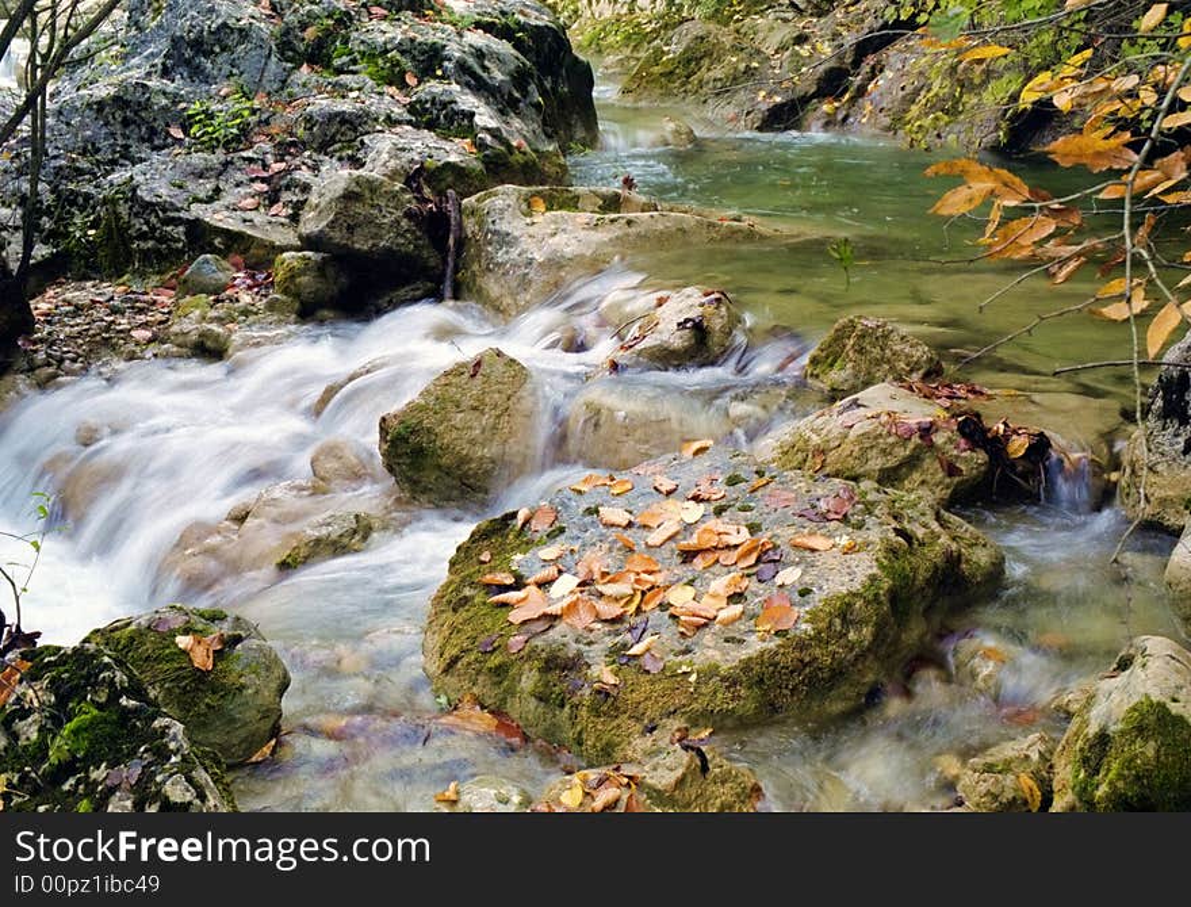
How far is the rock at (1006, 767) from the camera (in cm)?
300.8
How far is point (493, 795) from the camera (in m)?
3.137
